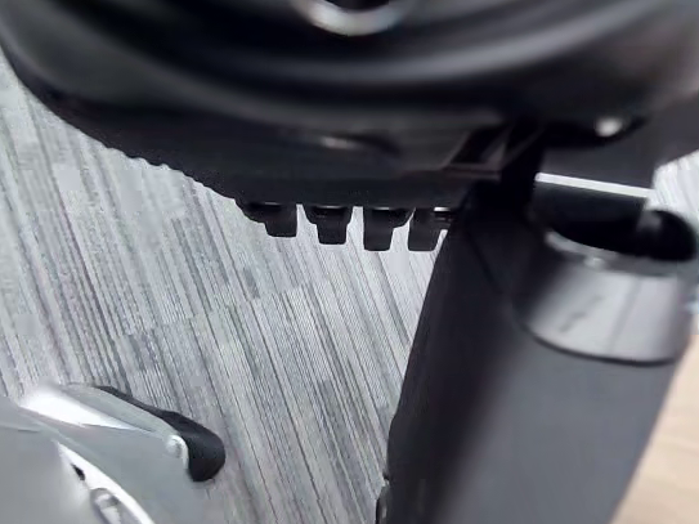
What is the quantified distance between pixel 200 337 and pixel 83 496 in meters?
0.37

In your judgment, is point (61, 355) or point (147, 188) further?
point (147, 188)

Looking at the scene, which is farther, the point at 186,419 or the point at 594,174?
the point at 186,419

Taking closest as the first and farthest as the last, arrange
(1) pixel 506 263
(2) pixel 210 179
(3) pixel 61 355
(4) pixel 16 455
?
(1) pixel 506 263 < (2) pixel 210 179 < (4) pixel 16 455 < (3) pixel 61 355

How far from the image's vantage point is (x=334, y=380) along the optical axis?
0.59 m

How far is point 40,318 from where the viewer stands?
1.604 ft

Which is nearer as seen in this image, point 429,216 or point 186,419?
point 429,216

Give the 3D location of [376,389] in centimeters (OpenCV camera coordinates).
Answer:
(4.3, 20.7, 60.6)

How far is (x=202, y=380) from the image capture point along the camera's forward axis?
1.735ft

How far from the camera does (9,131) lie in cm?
52.9

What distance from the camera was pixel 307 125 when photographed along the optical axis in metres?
0.05

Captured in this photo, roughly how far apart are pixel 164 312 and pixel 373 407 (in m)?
0.34

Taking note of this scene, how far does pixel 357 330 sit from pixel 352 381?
82 mm

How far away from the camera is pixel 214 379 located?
53.4 centimetres

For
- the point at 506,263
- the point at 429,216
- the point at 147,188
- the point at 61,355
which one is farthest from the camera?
the point at 147,188

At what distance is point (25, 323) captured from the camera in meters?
0.48

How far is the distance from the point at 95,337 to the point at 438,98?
0.58 m

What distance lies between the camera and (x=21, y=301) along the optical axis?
0.49 m

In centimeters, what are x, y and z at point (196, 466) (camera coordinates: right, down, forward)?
(-18.4, 24.5, 44.9)

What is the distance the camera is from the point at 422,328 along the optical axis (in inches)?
2.77

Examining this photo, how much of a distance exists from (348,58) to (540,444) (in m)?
0.05

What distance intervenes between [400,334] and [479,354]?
60.9 cm

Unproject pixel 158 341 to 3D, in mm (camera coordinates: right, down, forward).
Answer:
(-259, 109, 524)
